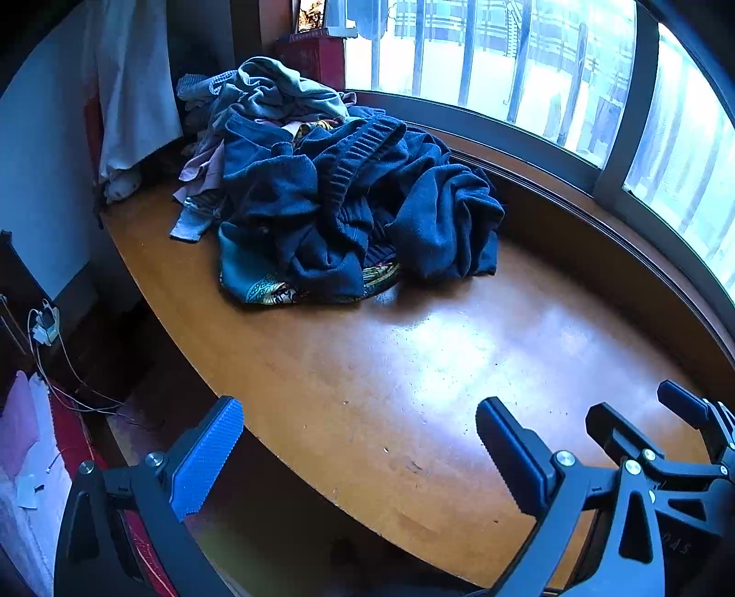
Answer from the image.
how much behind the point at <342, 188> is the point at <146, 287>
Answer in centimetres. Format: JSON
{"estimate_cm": 7.6}
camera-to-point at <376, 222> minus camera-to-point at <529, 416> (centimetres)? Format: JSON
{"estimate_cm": 7.5}
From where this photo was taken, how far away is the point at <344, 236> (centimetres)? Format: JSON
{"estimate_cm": 26.0}
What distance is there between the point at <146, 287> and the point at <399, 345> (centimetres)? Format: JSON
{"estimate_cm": 34.5}
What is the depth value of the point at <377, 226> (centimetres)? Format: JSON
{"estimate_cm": 29.1}
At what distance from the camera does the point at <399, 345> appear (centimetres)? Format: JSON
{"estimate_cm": 26.1}
